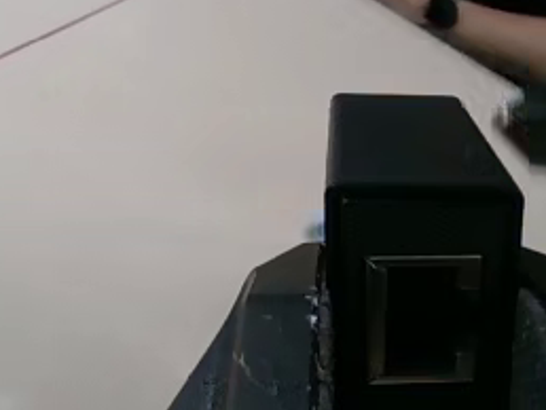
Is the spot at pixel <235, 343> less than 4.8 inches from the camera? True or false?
true
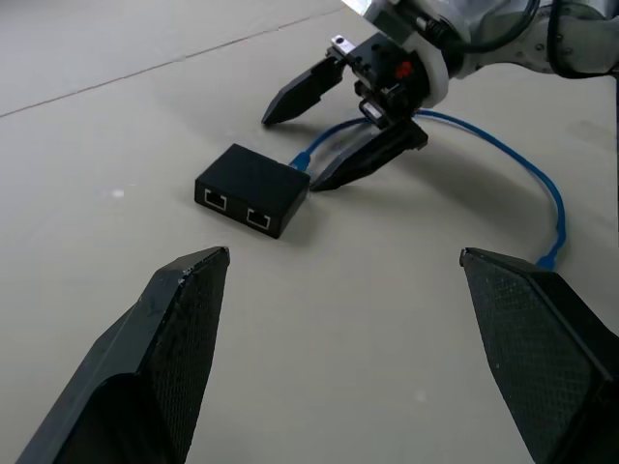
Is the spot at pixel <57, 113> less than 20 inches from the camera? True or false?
true
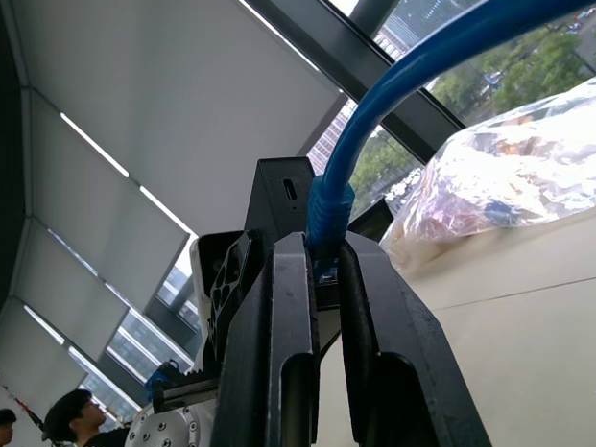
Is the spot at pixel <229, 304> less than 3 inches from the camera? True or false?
false
